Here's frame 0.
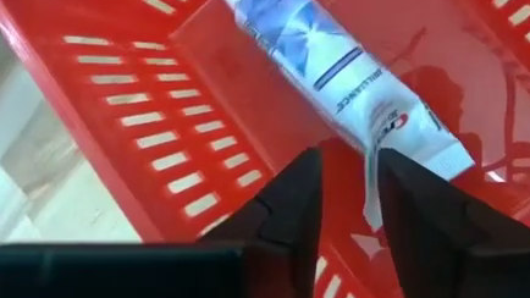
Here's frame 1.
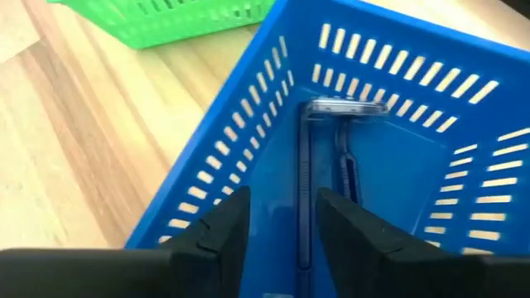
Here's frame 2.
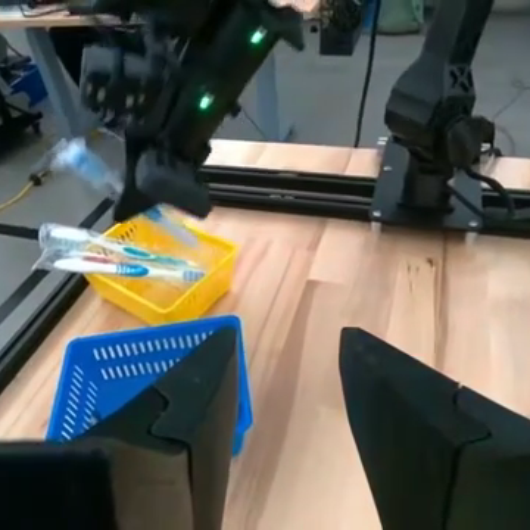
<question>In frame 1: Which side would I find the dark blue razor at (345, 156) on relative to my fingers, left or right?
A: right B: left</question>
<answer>A</answer>
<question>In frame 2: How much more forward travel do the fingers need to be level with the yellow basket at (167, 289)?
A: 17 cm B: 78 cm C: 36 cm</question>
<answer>C</answer>
